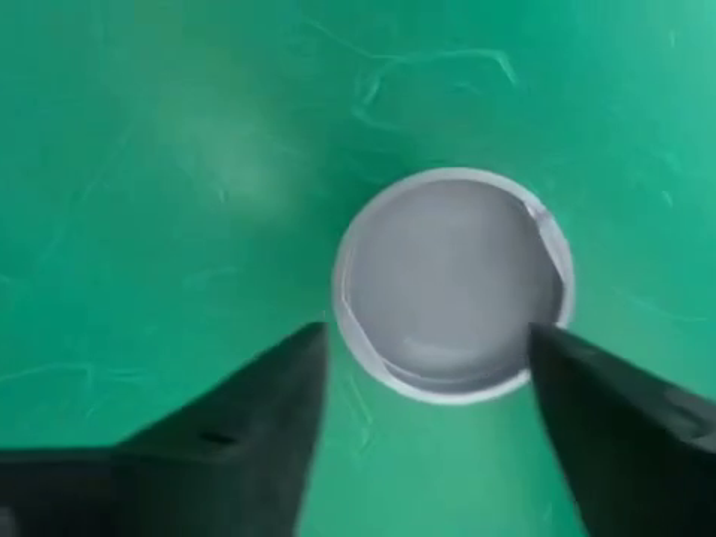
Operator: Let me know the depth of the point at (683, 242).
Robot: Around 18.1 cm.
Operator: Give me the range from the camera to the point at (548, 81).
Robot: 17.8 cm or so.
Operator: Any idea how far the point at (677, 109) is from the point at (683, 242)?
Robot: I get 5.1 cm.
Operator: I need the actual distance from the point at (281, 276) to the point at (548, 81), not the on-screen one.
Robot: It comes to 12.8 cm.
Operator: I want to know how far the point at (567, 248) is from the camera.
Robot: Estimated at 18.4 cm.
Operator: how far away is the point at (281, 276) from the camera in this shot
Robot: About 19.8 cm from the camera.
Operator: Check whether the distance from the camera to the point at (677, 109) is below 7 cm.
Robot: no
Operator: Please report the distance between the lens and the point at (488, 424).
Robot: About 19.8 cm from the camera.
